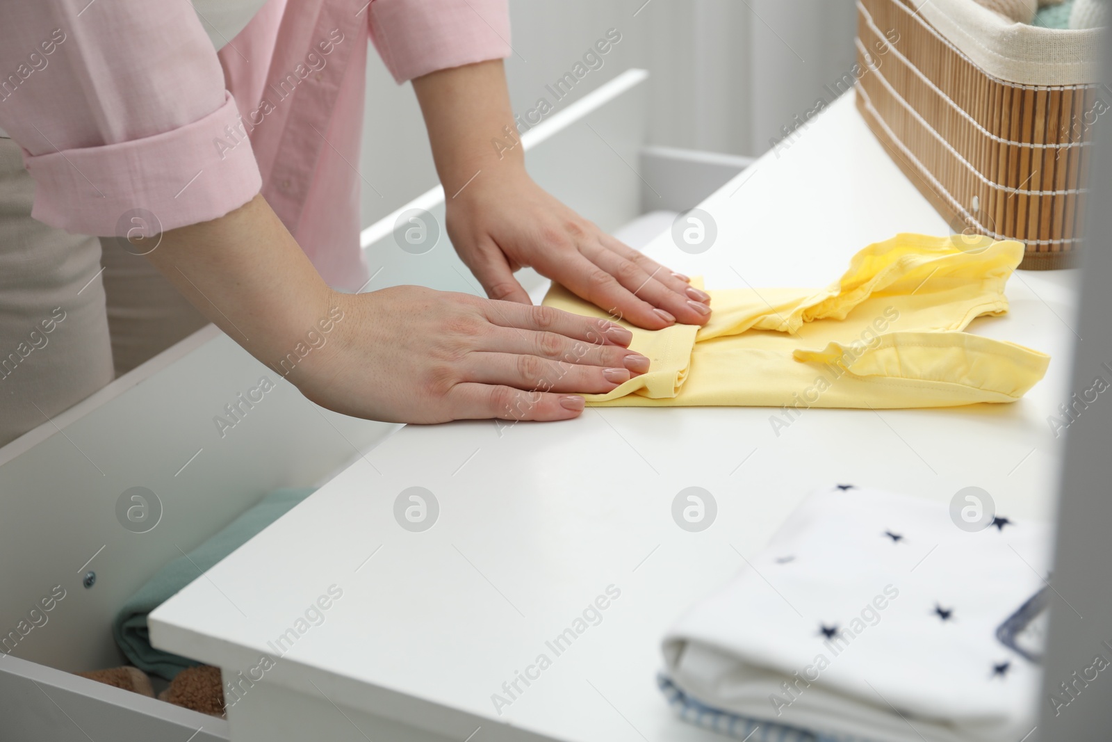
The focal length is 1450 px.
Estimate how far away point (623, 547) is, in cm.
68.4
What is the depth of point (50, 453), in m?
0.84
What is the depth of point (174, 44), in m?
0.72
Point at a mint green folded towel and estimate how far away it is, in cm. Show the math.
Position in the image: (186, 575)
Edges: (124, 653), (279, 491)
Apparent size = sqrt((279 - 124)**2 + (653 - 491)**2) = 224 px
Actual size ~ 14.1 cm
Distance = focal length * actual size / apparent size = 1450 * 14.1 / 224 = 91.3 cm
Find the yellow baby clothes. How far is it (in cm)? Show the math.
Position in the image: (842, 336)
Edges: (589, 394), (1006, 309)
Apparent size = sqrt((1006 - 589)**2 + (394 - 309)**2) = 426 px
Actual size ~ 23.9 cm
Distance = focal length * actual size / apparent size = 1450 * 23.9 / 426 = 81.3 cm
